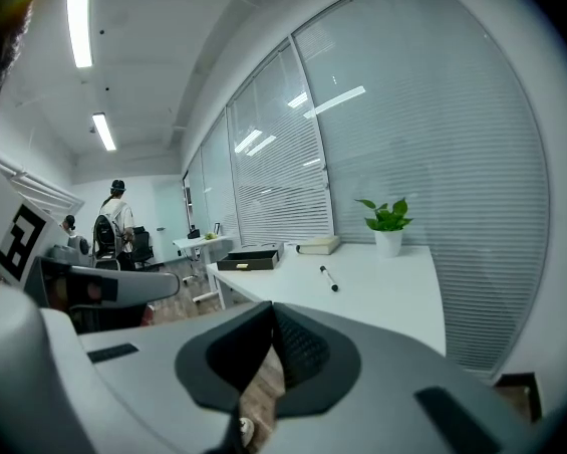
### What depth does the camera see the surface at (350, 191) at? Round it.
75 centimeters.

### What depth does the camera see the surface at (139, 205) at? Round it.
292 centimeters.

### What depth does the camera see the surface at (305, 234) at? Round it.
100 centimeters.

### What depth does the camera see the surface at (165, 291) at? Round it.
12 centimeters.

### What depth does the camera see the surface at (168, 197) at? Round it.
344 centimeters.

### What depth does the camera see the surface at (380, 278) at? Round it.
35 centimeters.

